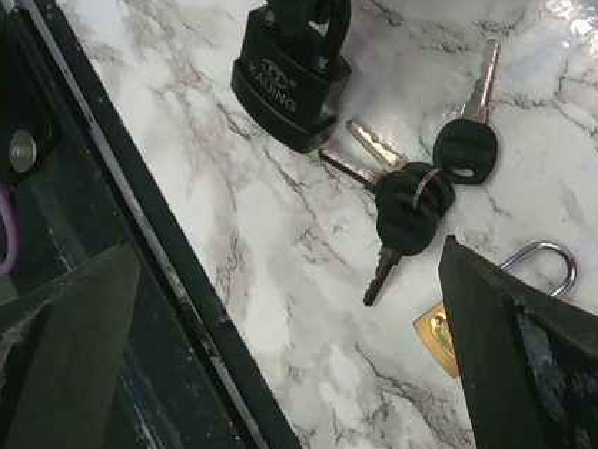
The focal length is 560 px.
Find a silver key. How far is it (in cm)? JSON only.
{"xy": [475, 106], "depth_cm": 24.6}
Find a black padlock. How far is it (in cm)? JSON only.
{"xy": [288, 82], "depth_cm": 25.5}
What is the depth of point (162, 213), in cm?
34.7
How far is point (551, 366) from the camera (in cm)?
8.1
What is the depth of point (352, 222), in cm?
27.9
